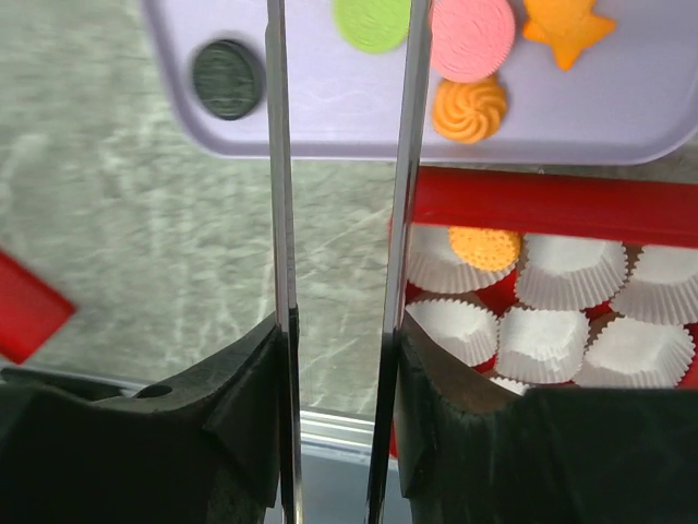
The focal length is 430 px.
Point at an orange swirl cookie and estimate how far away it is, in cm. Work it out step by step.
Position in the image: (491, 250)
Opposite edges: (451, 247), (519, 251)
Size in the image = √((519 - 451)² + (251 - 247)²) = 68 px
Real size ≈ 4.4 cm
Distance from the camera = focal length · real size / size in the image = 430 · 4.4 / 68 = 27.8 cm
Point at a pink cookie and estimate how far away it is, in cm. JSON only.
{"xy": [473, 32], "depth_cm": 21.2}
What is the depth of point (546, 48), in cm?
21.8
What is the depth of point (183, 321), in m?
0.438
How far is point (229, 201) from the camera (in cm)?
33.0
